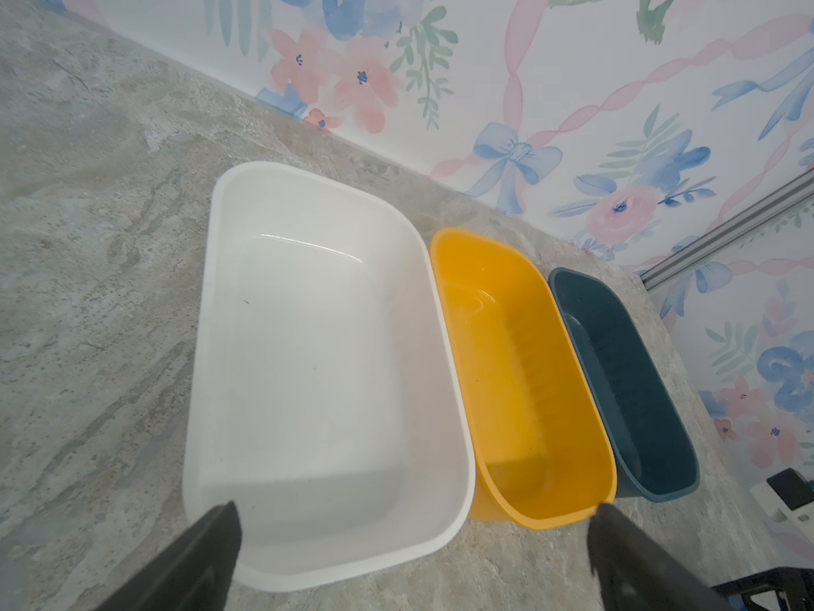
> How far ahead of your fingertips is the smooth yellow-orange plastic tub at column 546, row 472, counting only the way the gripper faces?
191 mm
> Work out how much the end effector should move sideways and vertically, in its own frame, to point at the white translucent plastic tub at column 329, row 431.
left by 57 mm, down by 97 mm
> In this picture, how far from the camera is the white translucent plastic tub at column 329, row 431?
259 mm
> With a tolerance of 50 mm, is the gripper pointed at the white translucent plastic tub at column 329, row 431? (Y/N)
N
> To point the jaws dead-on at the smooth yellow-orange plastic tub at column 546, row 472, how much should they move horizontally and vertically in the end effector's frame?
right by 133 mm, down by 200 mm
